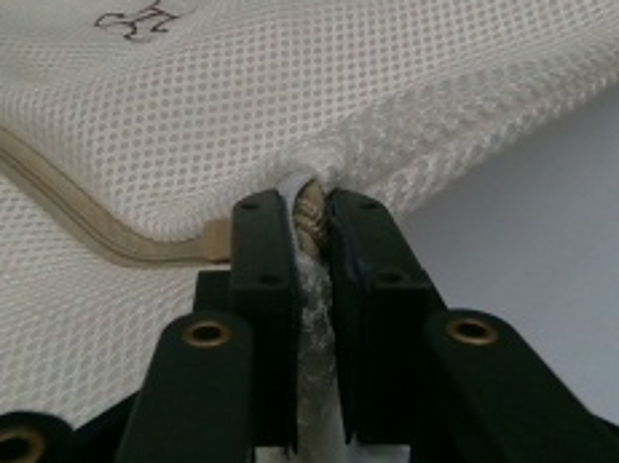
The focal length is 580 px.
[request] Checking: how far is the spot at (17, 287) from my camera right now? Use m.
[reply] 0.173 m, roughly.
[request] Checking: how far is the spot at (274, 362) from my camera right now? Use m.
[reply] 0.079 m, roughly.
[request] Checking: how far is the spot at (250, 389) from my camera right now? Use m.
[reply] 0.062 m, roughly.
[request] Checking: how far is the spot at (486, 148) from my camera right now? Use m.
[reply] 0.165 m, roughly.
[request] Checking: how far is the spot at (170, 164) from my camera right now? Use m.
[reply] 0.187 m, roughly.
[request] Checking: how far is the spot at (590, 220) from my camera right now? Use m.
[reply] 0.221 m, roughly.
